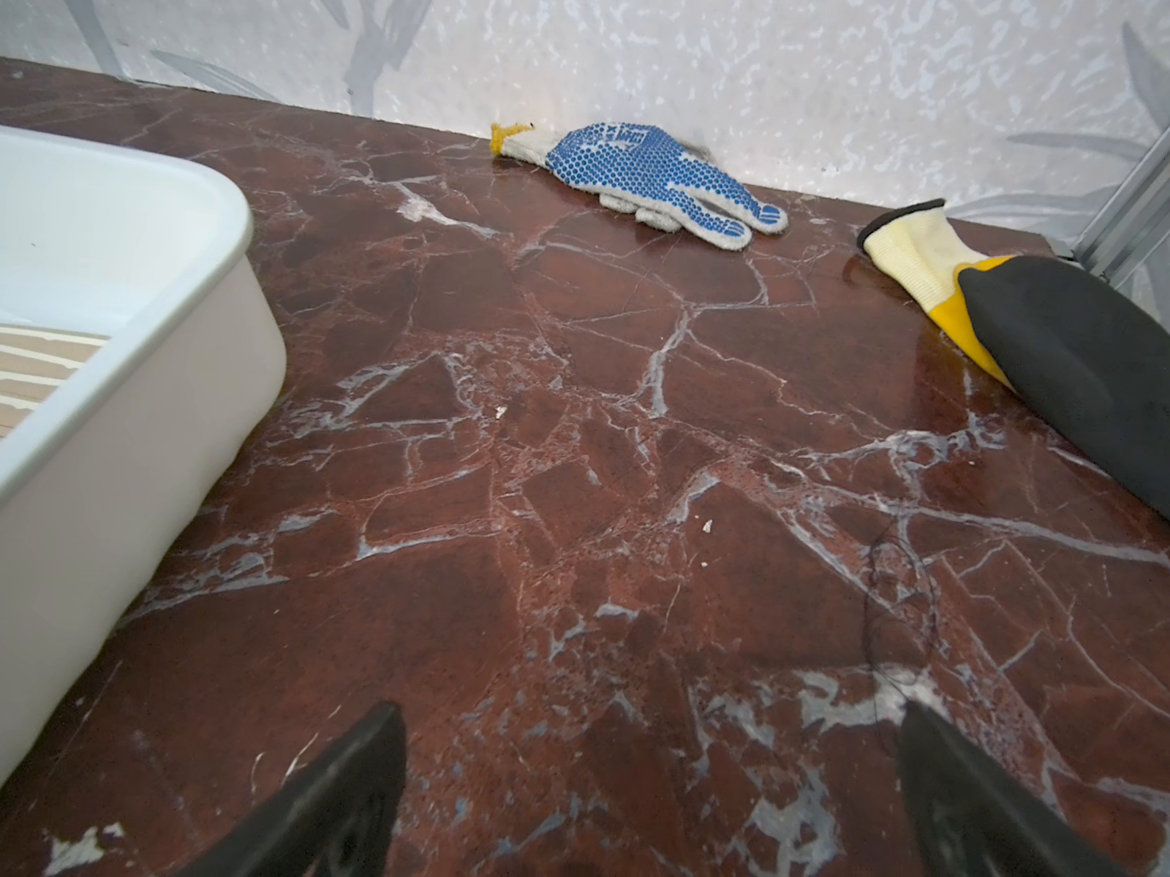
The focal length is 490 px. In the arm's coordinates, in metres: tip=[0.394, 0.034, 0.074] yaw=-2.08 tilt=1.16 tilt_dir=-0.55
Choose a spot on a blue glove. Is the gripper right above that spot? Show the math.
Blue glove: at (622, 162)
Spot straight below the gripper: (629, 778)
Error right in the image ~ -0.018 m
Error up in the image ~ 0.326 m
Image right, in the arm's axes = (cos(yaw), sin(yaw)) = (cos(-2.08), sin(-2.08)) = (-0.487, -0.873)
Image up, in the arm's axes = (-sin(yaw), cos(yaw)) = (0.873, -0.487)
Move = error right * image right + error up * image up = -0.018 * (-0.487, -0.873) + 0.326 * (0.873, -0.487) = (0.293, -0.143) m
New position = tip + move = (0.394, 0.034) + (0.293, -0.143) = (0.687, -0.109) m
Length of the move = sqrt(0.293**2 + (-0.143)**2) = 0.326 m
Lined up (within 0.02 m)? 0.326 >= 0.02, so no
